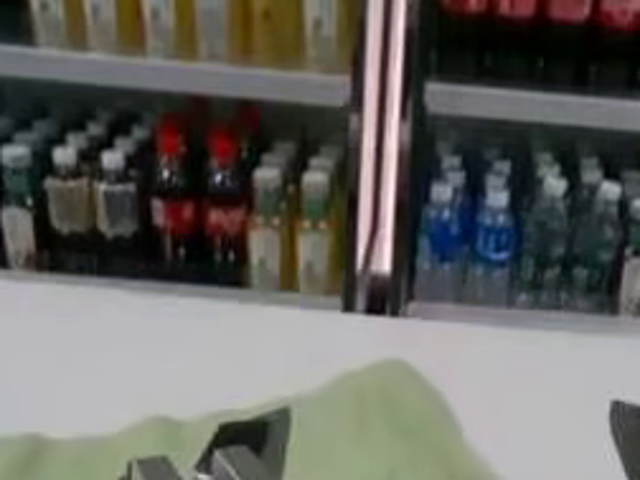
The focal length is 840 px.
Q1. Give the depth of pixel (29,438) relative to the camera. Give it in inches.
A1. 12.3 in.

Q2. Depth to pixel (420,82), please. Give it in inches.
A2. Estimated at 43.8 in.

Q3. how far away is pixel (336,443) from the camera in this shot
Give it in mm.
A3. Roughly 306 mm from the viewpoint.

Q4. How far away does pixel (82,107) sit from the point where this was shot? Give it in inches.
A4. About 59.6 in from the camera.

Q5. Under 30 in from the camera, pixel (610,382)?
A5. yes

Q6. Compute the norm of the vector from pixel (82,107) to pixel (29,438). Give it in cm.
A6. ~126.8 cm

